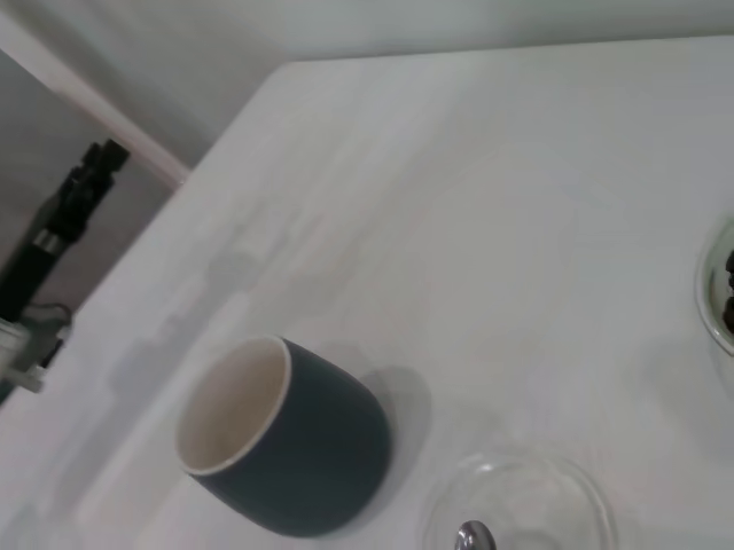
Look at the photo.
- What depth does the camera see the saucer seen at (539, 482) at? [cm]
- The distance from the camera to the saucer seen at (539, 482) is 30.6 centimeters.
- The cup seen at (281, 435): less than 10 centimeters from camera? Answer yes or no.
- No.
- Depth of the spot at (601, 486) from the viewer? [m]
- The camera is separated from the spot at (601, 486) by 0.289 meters.
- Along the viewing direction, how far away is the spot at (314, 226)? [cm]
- The estimated depth of the spot at (314, 226) from the camera is 55.2 centimeters.
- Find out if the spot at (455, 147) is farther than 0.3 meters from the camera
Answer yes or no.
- Yes.
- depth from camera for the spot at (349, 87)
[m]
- From the viewpoint of this photo, the spot at (349, 87) is 0.655 meters away.
